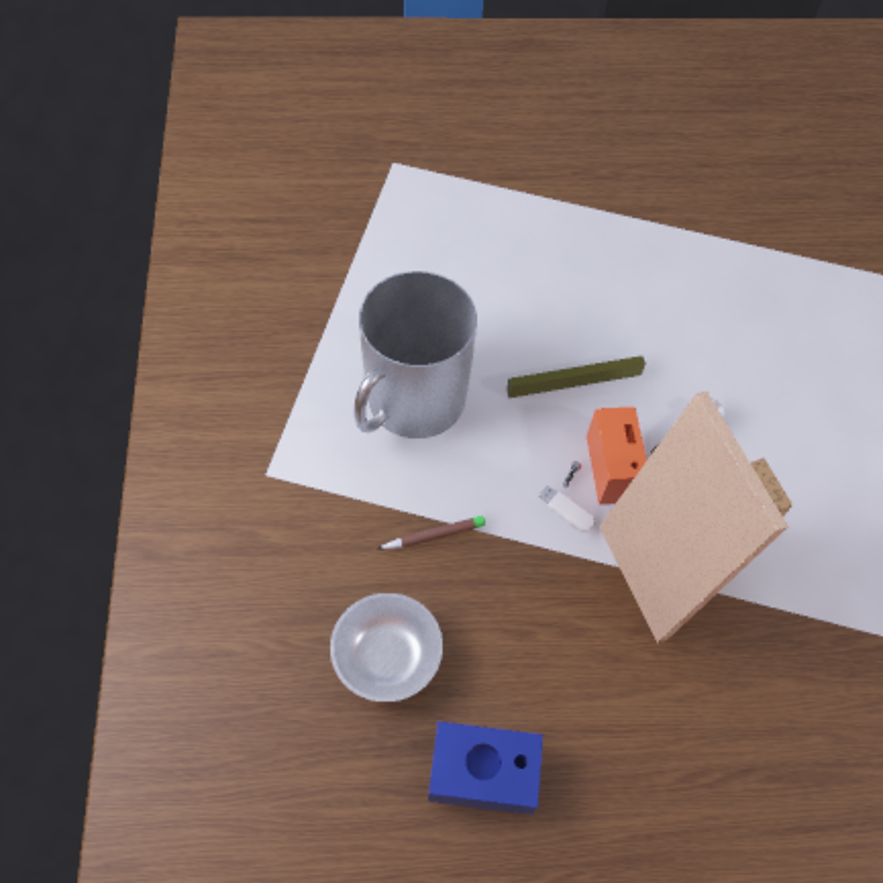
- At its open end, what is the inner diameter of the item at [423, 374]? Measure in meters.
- 0.090 metres
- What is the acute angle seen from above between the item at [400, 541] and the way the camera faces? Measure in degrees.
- 70 degrees
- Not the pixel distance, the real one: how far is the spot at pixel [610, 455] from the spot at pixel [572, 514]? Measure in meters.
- 0.059 metres
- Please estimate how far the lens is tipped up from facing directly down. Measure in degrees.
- 30 degrees
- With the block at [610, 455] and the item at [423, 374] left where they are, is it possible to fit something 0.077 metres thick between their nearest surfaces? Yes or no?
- yes
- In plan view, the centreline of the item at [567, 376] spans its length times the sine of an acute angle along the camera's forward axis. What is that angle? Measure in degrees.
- 13 degrees
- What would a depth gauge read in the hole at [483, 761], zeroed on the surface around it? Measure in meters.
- 0.012 metres
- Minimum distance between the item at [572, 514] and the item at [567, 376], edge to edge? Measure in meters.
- 0.094 metres
